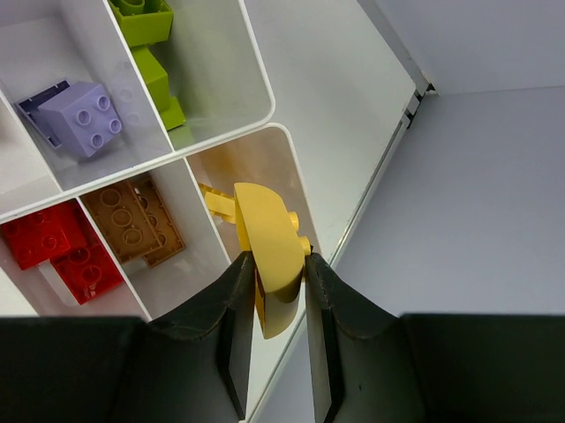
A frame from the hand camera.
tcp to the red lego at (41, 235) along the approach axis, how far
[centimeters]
About 3.5 centimeters along the axis.
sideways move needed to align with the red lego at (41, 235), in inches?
5.4 inches left, roughly.
